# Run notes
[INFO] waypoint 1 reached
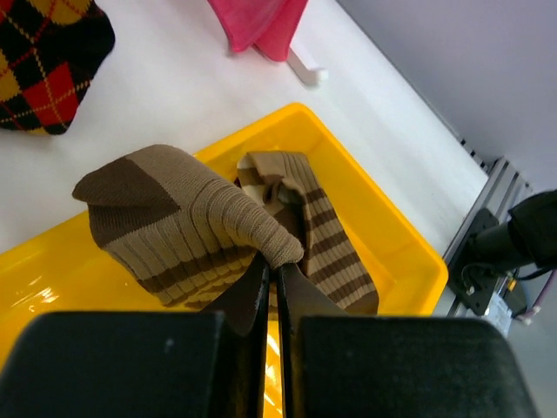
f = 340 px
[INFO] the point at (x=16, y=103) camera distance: 23.1 cm
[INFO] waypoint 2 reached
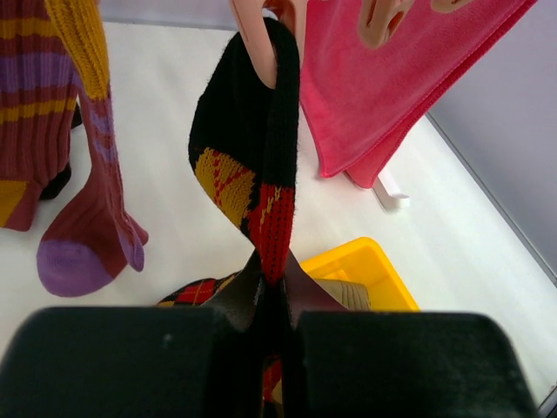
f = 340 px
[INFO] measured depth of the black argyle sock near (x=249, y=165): 11.4 cm
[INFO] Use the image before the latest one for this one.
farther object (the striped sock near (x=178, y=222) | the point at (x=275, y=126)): the point at (x=275, y=126)
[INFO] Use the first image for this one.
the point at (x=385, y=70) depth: 62.5 cm
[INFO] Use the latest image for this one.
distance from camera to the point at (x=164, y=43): 50.8 cm
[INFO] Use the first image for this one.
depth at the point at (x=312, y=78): 47.6 cm
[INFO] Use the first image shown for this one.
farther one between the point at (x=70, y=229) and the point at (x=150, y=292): the point at (x=70, y=229)
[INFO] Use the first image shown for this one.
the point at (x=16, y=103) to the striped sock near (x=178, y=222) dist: 19.5 cm
